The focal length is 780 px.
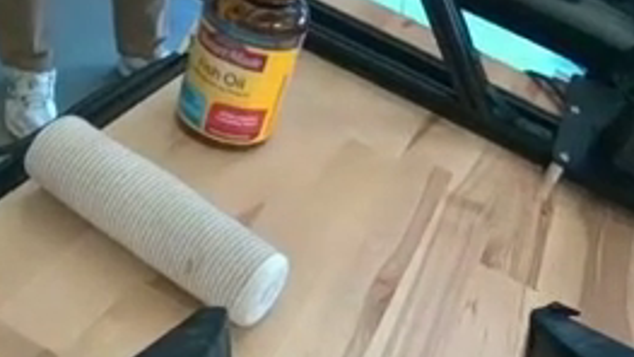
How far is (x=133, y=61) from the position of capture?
200.3 centimetres

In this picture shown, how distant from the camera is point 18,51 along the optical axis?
1755 millimetres

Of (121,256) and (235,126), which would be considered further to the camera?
(235,126)

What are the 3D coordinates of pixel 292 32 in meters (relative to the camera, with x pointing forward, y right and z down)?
(0.527, -0.016, -0.097)

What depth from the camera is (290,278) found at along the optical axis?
47.7 centimetres

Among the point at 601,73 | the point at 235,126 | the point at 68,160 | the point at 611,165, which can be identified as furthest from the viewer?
the point at 601,73

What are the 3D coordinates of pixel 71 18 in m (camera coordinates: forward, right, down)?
(2.200, -0.690, -0.449)

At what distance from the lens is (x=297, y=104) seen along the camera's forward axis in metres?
0.646

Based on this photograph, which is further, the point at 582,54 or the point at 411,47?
the point at 582,54

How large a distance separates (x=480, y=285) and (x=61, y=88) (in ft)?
5.335

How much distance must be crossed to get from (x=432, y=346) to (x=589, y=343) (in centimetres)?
39.1

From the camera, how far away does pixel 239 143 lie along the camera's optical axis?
1.838 feet

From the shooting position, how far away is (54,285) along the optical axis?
0.412m

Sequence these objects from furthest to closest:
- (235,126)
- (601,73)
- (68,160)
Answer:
(601,73) > (235,126) > (68,160)

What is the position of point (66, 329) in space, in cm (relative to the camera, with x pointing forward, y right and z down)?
(39.2, -12.7, 7.7)

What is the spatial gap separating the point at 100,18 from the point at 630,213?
6.163ft

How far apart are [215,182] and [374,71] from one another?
0.247 metres

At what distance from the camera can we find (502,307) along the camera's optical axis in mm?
520

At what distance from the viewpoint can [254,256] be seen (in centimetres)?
41.0

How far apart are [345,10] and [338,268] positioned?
39.9cm

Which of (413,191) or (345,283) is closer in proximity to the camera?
(345,283)

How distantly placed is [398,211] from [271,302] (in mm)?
166

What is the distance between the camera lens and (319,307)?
464mm
